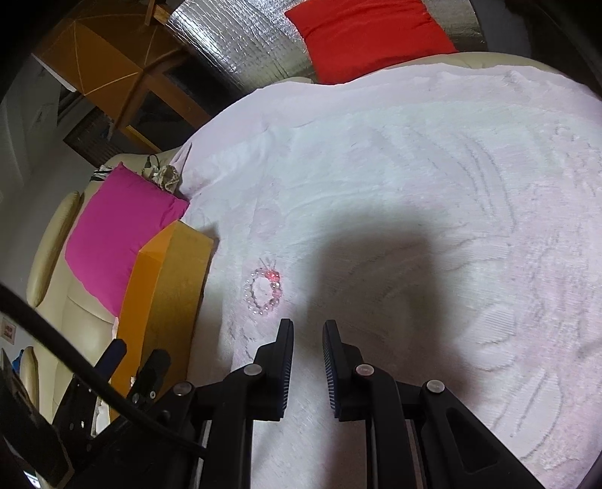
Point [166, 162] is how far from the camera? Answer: 70.4 cm
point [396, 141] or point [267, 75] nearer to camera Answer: Point [396, 141]
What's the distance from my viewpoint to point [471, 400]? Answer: 8.3 cm
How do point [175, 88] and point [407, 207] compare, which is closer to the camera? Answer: Point [407, 207]
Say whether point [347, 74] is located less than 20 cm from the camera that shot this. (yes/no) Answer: No
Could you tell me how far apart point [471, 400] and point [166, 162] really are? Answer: 99.2 cm
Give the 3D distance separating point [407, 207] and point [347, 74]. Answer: 52.4 cm
